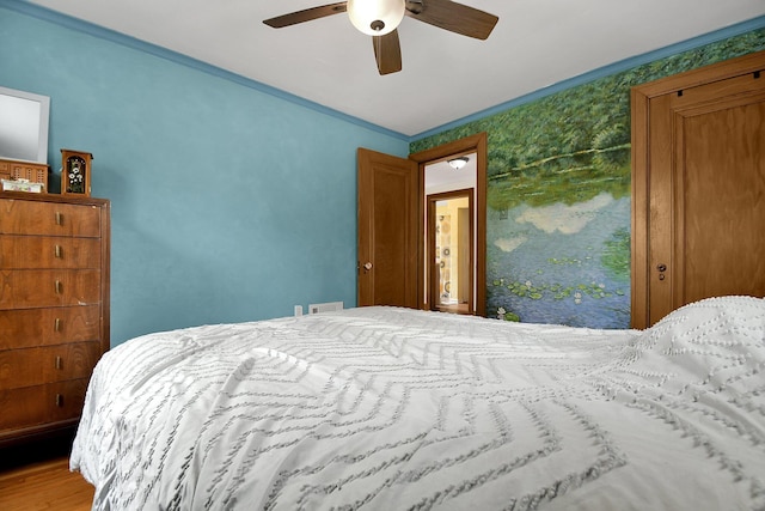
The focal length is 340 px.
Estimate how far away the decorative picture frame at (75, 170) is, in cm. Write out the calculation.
Edges: (76, 150), (76, 195)
True size ≈ 26.5 cm
Apparent size = 195 - 150 = 45 px
Depth = focal length * true size / apparent size = 340 * 26.5 / 45 = 200.2 cm
